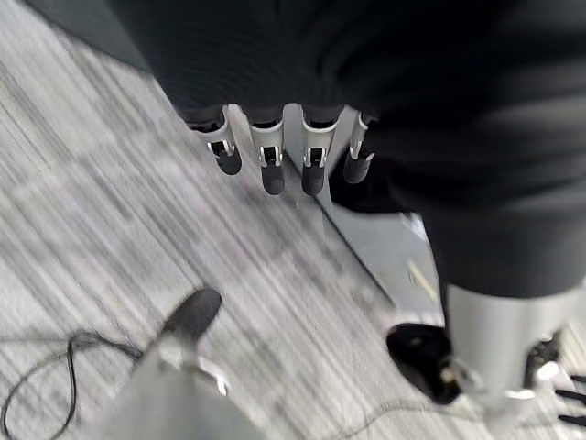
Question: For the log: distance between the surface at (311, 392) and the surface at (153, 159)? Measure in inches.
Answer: 21.0 in

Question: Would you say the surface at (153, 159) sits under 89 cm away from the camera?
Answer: Yep

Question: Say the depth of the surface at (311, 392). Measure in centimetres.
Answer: 56.4 cm

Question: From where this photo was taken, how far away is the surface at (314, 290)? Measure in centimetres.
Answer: 60.8 cm

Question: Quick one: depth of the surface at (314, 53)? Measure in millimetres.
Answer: 60 mm

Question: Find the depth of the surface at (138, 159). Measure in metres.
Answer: 0.517 m

